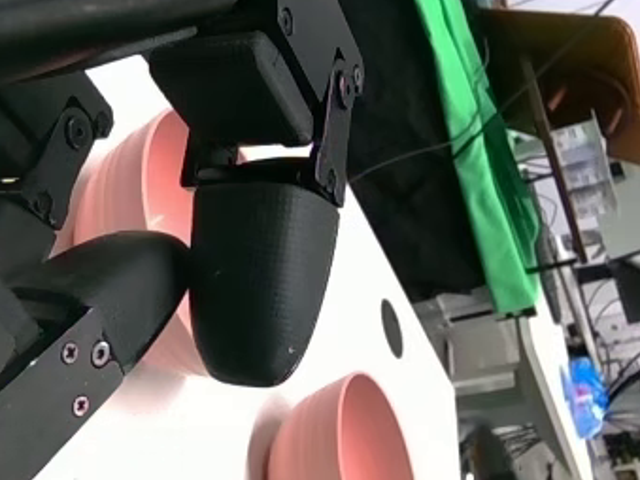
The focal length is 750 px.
[INFO] camera range to the point at (x=357, y=418): 47.7 centimetres
[INFO] viewer distance to the point at (x=129, y=197): 29.9 centimetres
[INFO] camera range to the point at (x=448, y=36): 102.1 centimetres
[INFO] how much farther the point at (x=416, y=108) is than the point at (x=214, y=450): 65.0 centimetres
[INFO] the point at (x=380, y=477) vs the point at (x=429, y=154) farther: The point at (x=429, y=154)
